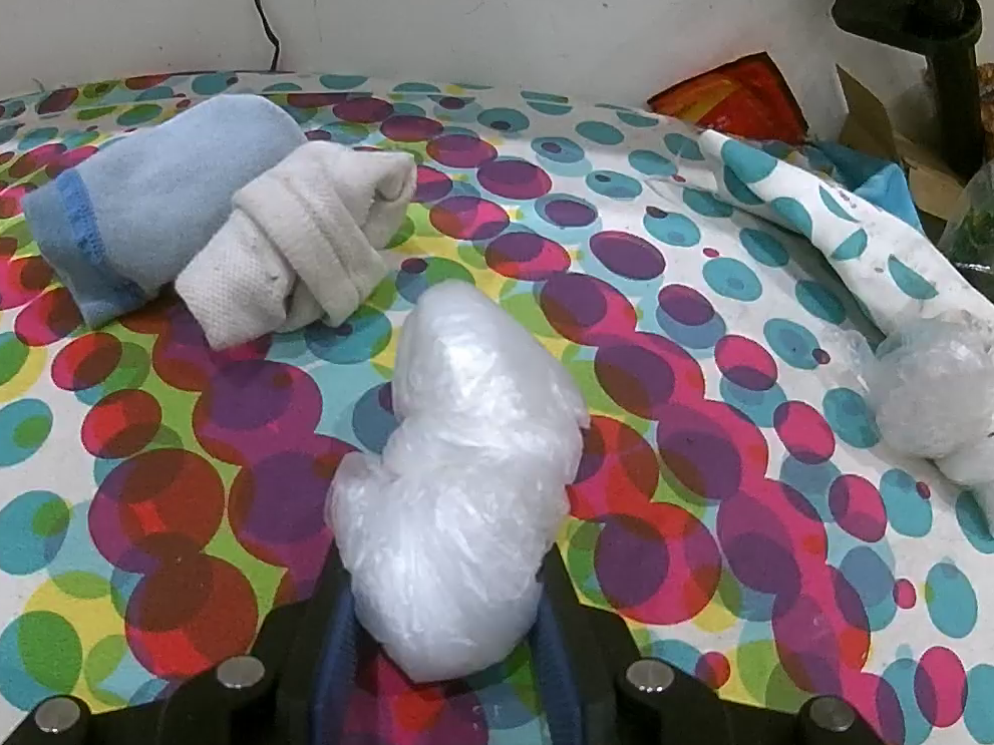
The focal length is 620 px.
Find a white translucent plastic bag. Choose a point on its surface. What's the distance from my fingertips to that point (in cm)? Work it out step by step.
Where the fingertips would meet: pixel (444, 563), depth: about 12.9 cm
White translucent plastic bag: pixel (447, 525), depth: about 10.1 cm
Forward = object depth - fingertip depth = 10.1 - 12.9 = -2.8 cm
Right of the fingertips: about 0.0 cm
Down from the fingertips: about -1.5 cm
Total distance = sqrt(forward^2 + right^2 + down^2) = sqrt((-2.8)^2 + 0.0^2 + (-1.5)^2) = 3.2 cm
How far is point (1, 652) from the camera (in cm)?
10.5
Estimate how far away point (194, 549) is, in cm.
12.9
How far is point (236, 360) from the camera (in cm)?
16.6
